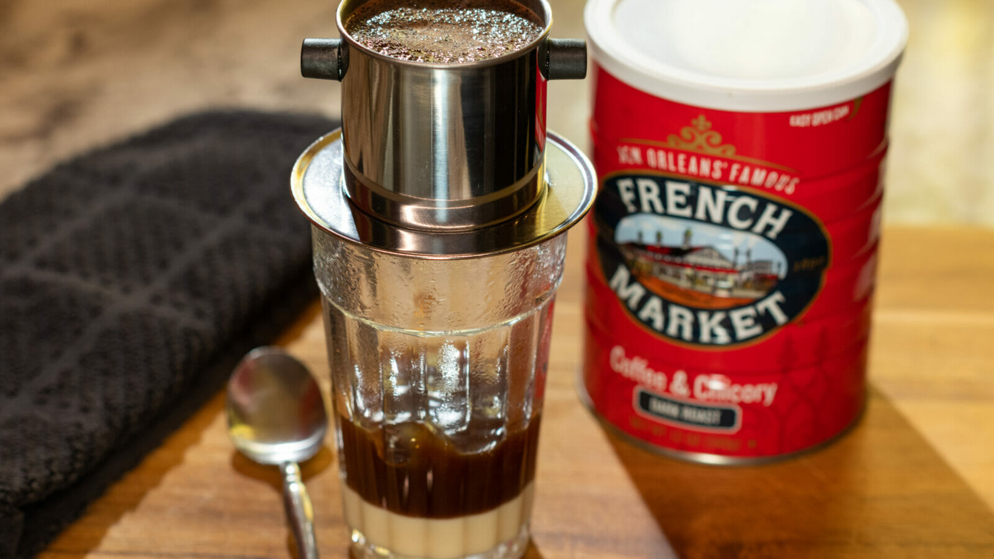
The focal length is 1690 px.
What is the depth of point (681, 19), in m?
0.584
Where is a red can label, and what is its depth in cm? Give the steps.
Location: (730, 269)
Edges: (715, 454), (743, 114)
Span in the image = √((743 − 715)² + (454 − 114)²) = 341 px
True span ≈ 11.4 cm
Depth = focal length × true span ÷ span in the image = 1690 × 11.4 ÷ 341 = 56.5 cm
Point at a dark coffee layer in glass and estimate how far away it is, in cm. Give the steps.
Location: (435, 469)
Edges: (340, 459), (533, 474)
Span in the image = √((533 − 340)² + (474 − 459)²) = 194 px
True span ≈ 6.2 cm
Depth = focal length × true span ÷ span in the image = 1690 × 6.2 ÷ 194 = 54.0 cm
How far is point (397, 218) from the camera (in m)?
0.482
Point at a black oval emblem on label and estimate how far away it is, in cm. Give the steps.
Location: (708, 258)
Edges: (599, 231), (821, 286)
Span in the image = √((821 − 599)² + (286 − 231)²) = 229 px
True span ≈ 7.6 cm
Depth = focal length × true span ÷ span in the image = 1690 × 7.6 ÷ 229 = 56.1 cm
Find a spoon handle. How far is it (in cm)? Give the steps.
Location: (298, 510)
Edges: (287, 461), (309, 558)
Span in the image = √((309 − 287)² + (558 − 461)²) = 99 px
True span ≈ 3.4 cm
Depth = focal length × true span ÷ span in the image = 1690 × 3.4 ÷ 99 = 58.0 cm
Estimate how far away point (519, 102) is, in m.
0.473
